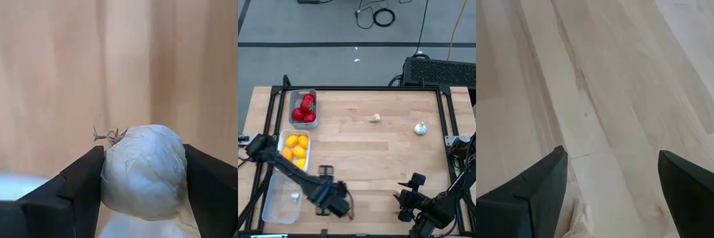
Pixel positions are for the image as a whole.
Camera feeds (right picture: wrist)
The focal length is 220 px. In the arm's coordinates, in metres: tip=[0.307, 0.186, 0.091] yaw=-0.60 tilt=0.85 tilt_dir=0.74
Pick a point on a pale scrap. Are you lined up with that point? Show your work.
Pale scrap: at (576, 221)
Where the gripper would land, going straight down: (579, 187)
Error right in the picture ~ -0.002 m
Error up in the picture ~ -0.029 m
Picture right, in the arm's axes = (cos(yaw), sin(yaw)) = (cos(-0.60), sin(-0.60)) = (0.825, -0.565)
Picture up, in the arm's axes = (-sin(yaw), cos(yaw)) = (0.565, 0.825)
Move = error right * picture right + error up * picture up = -0.002 * (0.825, -0.565) + (-0.029) * (0.565, 0.825) = (-0.018, -0.023) m
Goal = tip + move = (0.307, 0.186) + (-0.018, -0.023) = (0.289, 0.163) m
Length of the move = sqrt((-0.018)**2 + (-0.023)**2) = 0.029 m
Lined up (within 0.02 m)? 0.029 >= 0.02, so no
